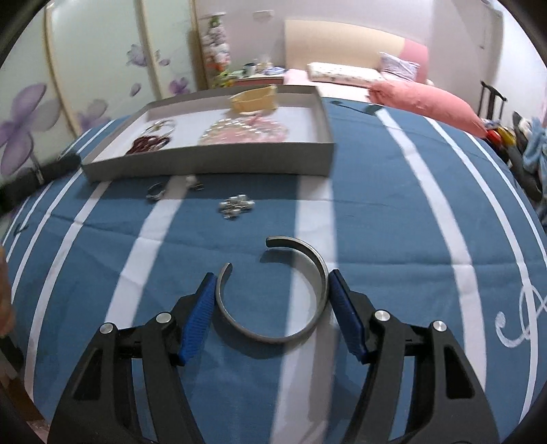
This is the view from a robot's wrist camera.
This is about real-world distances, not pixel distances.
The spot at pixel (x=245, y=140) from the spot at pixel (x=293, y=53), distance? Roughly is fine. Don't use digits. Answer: Two hundred two centimetres
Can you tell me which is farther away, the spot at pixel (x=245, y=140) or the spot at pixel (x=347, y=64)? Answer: The spot at pixel (x=347, y=64)
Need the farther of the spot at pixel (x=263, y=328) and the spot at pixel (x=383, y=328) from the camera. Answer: The spot at pixel (x=263, y=328)
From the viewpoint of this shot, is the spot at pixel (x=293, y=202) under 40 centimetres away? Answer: Yes
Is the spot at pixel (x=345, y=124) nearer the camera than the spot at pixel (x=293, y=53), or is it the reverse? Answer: The spot at pixel (x=345, y=124)
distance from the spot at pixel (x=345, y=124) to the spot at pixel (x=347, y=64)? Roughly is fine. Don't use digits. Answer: One hundred ninety-six centimetres
